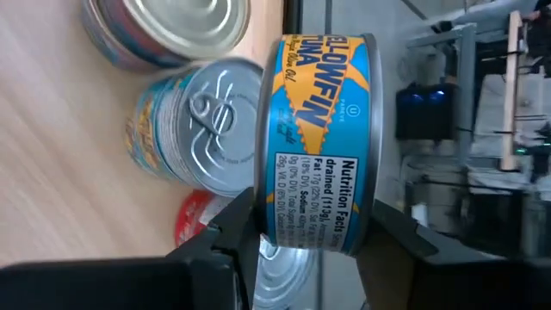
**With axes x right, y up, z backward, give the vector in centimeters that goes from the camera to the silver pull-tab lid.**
[-3.8, 2.1, -15.7]

